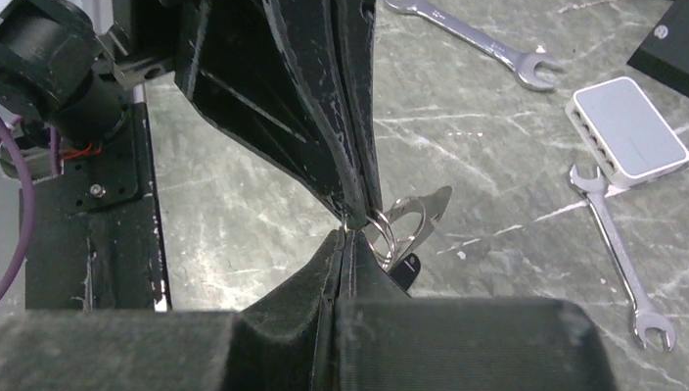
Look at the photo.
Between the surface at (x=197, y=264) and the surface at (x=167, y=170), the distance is 106 millimeters.
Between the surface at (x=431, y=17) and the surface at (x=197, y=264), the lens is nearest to the surface at (x=197, y=264).
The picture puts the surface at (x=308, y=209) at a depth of 403 millimeters.
